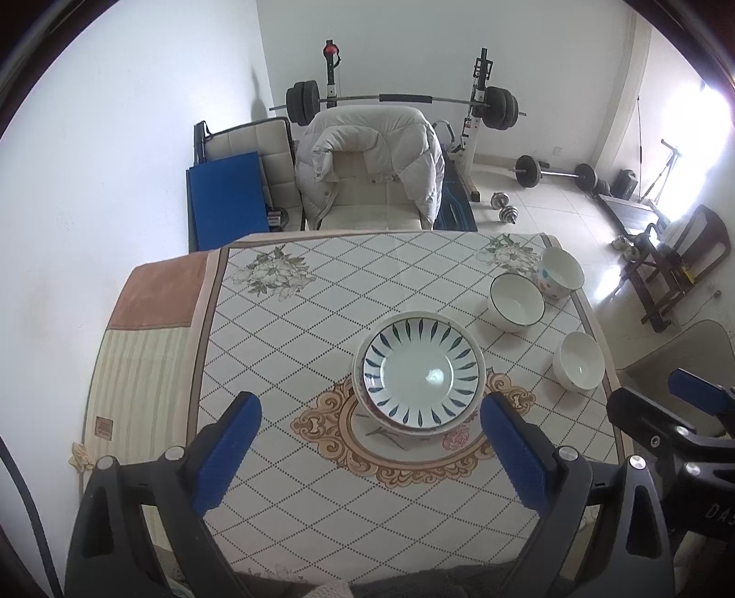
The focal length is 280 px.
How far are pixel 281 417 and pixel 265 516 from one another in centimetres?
16.6

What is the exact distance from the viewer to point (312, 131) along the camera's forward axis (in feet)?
2.915

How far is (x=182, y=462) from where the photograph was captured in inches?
2.42

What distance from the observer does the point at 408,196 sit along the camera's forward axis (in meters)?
1.039

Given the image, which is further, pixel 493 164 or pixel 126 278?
pixel 493 164

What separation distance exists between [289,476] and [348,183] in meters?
1.010

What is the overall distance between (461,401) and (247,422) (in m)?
0.350

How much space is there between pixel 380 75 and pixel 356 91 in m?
0.214

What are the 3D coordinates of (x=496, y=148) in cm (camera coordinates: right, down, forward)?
(109.9, -130.8, 200.8)

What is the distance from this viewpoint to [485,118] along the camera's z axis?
1496 mm

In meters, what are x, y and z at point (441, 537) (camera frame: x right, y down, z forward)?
(0.106, 0.338, 0.287)

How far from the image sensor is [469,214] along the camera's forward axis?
1.533m

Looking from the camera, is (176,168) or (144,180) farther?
(176,168)

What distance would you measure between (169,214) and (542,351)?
3.699 feet

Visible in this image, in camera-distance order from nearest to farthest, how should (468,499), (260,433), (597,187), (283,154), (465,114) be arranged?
(468,499), (260,433), (283,154), (465,114), (597,187)

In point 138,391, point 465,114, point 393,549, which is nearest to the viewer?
point 393,549

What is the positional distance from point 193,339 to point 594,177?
10.007 ft

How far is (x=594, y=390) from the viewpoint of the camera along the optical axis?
0.390m

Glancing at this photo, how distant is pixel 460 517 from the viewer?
0.992 ft

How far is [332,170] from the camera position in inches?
38.30

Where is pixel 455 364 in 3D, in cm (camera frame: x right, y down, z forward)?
(13.7, 10.1, 41.7)

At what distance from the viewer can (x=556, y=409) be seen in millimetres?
382

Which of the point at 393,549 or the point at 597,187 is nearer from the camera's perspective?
the point at 393,549
